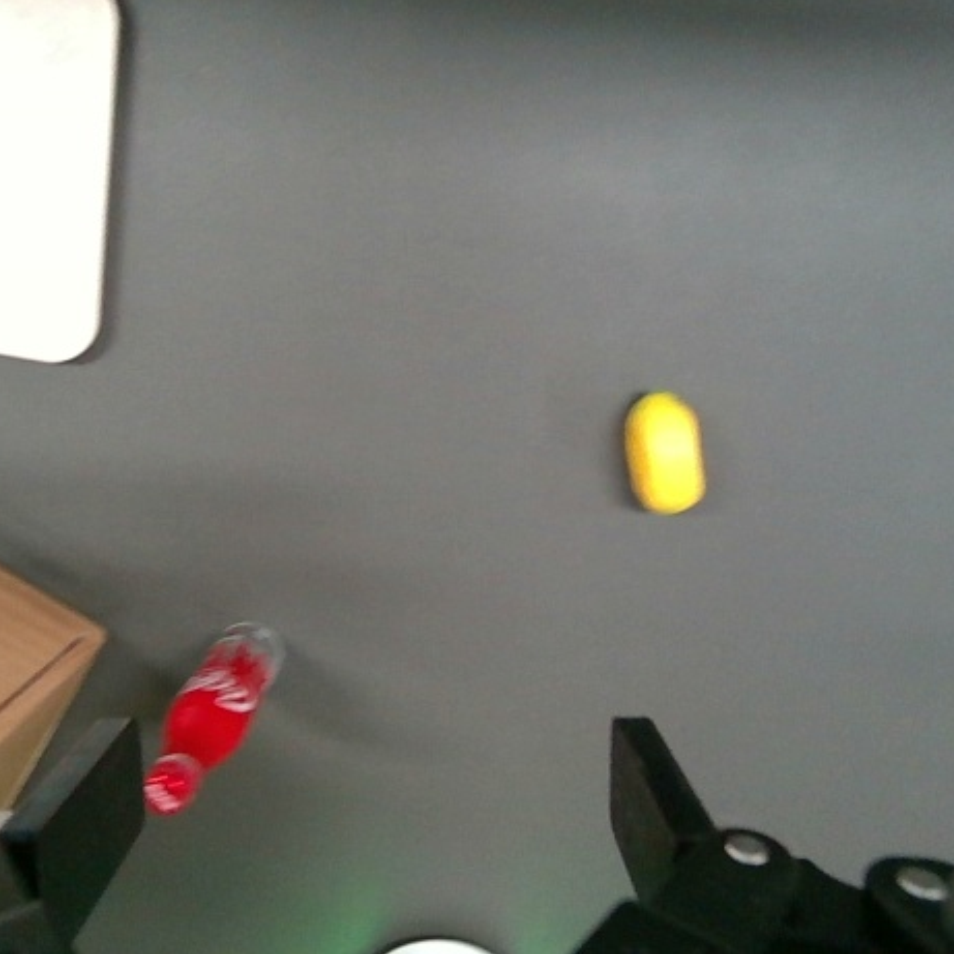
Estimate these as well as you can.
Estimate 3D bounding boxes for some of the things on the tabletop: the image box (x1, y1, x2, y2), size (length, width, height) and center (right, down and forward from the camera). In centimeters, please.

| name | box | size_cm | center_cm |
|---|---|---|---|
| yellow capsule | [625, 391, 706, 513] | [7.6, 4.7, 5.6] | [12.5, -2.1, 56.5] |

